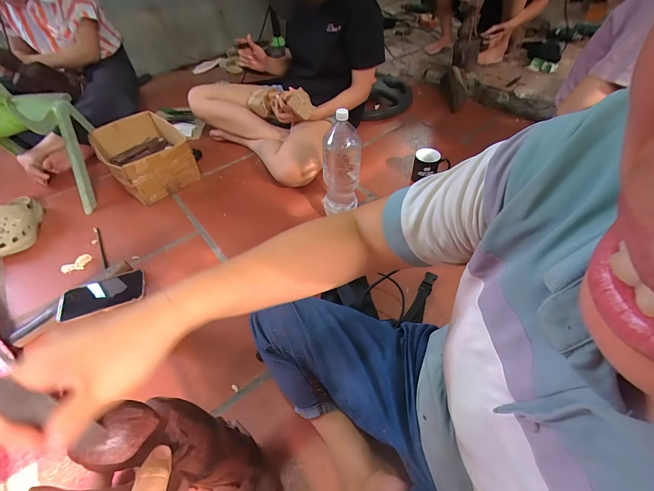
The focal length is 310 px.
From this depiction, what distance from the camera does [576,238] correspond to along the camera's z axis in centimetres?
19.1

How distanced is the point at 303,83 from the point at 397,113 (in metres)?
0.495

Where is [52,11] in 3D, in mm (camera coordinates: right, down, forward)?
(-991, -843, 1103)

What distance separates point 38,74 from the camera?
1046mm

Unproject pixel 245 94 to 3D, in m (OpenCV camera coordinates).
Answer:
(-0.314, -0.585, 1.184)

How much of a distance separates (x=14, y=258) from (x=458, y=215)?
122.1cm

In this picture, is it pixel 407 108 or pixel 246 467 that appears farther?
pixel 407 108

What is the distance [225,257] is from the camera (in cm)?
88.1

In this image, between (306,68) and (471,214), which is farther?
(306,68)

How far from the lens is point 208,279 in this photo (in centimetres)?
25.9

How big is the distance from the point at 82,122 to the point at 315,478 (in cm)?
126.2

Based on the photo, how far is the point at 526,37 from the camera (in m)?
1.735

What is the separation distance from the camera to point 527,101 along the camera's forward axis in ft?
4.144

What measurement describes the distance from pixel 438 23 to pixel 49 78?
2.023 metres

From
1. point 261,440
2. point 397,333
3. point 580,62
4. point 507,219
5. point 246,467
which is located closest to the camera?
point 507,219

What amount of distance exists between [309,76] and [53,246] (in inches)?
39.37

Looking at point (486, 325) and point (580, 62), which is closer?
point (486, 325)

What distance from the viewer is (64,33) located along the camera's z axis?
1144mm

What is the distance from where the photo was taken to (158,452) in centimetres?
24.4

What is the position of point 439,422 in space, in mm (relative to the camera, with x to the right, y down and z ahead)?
(129, 204, 352)

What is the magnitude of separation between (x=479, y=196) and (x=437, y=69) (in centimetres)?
155.2

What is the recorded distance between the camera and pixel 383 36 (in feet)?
5.567

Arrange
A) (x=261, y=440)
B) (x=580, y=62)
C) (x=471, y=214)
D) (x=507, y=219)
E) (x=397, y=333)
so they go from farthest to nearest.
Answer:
(x=580, y=62), (x=261, y=440), (x=397, y=333), (x=471, y=214), (x=507, y=219)
